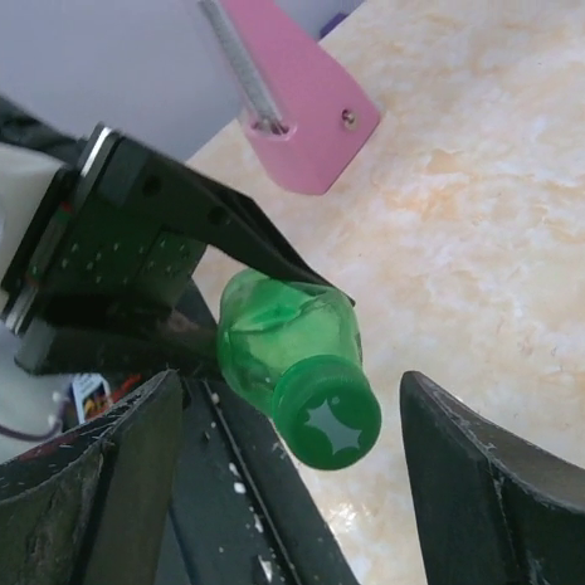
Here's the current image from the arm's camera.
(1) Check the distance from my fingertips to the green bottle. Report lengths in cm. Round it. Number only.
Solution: 4
